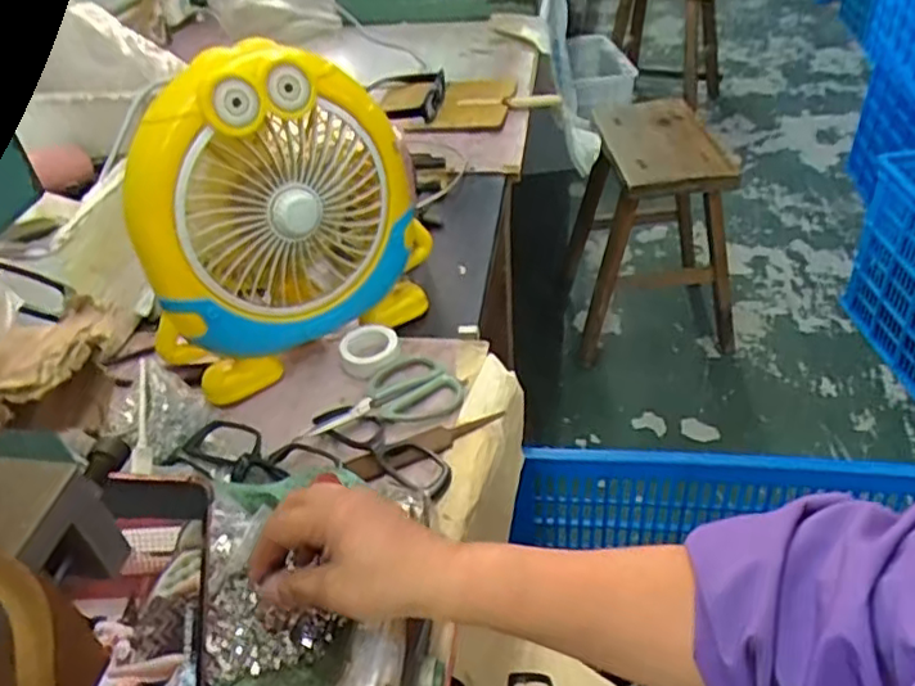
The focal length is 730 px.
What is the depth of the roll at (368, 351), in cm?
66.7
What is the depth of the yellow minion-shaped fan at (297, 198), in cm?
63.5
